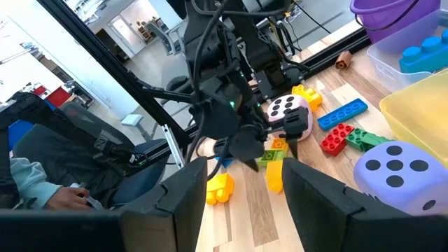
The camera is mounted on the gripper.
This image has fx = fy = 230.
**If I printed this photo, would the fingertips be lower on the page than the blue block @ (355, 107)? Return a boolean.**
true

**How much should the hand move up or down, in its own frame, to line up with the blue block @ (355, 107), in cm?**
down: 6.9 centimetres

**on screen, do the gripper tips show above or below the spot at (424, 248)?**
above

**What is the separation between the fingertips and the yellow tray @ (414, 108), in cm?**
about 41.4 centimetres

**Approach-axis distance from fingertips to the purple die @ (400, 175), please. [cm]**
about 13.8 centimetres

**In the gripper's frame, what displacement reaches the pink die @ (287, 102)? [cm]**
right: 12.4 centimetres, down: 6.8 centimetres, forward: 38.7 centimetres

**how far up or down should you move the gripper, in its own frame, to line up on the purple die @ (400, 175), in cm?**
down: 9.3 centimetres

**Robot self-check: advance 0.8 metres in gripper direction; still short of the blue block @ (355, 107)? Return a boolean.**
false

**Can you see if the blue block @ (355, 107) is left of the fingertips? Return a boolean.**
false

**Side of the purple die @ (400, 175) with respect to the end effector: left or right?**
right

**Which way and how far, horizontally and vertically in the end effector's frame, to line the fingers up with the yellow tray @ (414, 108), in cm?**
right: 30.9 centimetres, down: 4.8 centimetres

